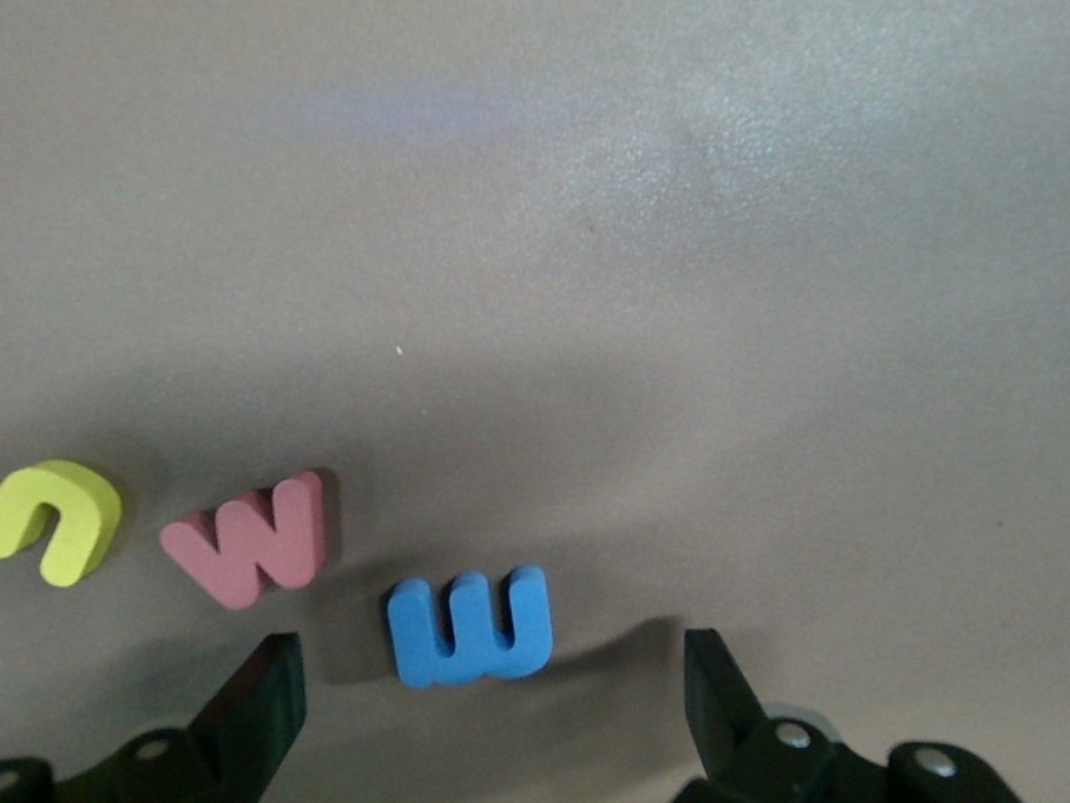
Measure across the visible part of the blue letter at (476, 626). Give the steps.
True size ≈ 3.7 cm
Opposite edges: (389, 636), (550, 618)
Size in the image = √((550 - 389)² + (636 - 618)²) = 162 px
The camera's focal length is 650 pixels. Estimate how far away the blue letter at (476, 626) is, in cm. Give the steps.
Depth = focal length · true size / size in the image = 650 · 3.7 / 162 = 14.8 cm
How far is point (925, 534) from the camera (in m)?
0.154
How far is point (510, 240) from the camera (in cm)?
14.2
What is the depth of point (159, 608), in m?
0.154
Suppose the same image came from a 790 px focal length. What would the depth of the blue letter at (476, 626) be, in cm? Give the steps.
Depth = focal length · true size / size in the image = 790 · 3.7 / 162 = 18.0 cm
